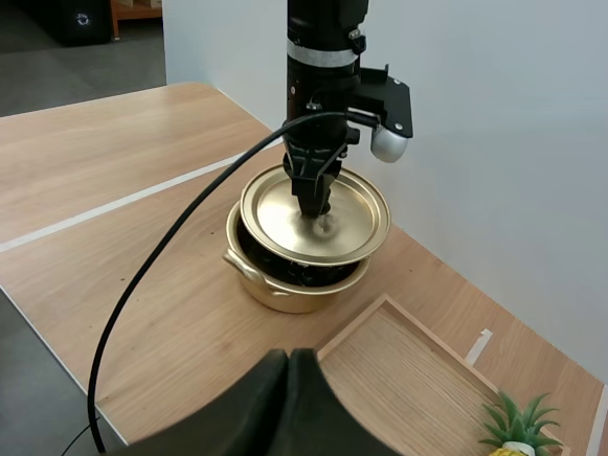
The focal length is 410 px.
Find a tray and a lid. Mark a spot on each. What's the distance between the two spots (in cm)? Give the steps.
Tray: at (399, 379), depth ≈ 44.2 cm
Lid: at (338, 237), depth ≈ 43.6 cm
Difference across the image ≈ 16.8 cm
Depth difference = 44.2 - 43.6 = 0.6 cm
Total distance = sqrt(difference across the image^2 + depth difference^2) = sqrt(16.8^2 + 0.6^2) = 16.8 cm
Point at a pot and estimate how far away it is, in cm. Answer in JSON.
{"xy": [285, 297], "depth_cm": 43.2}
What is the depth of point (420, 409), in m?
0.42
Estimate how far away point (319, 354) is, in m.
0.42
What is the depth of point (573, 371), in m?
0.53
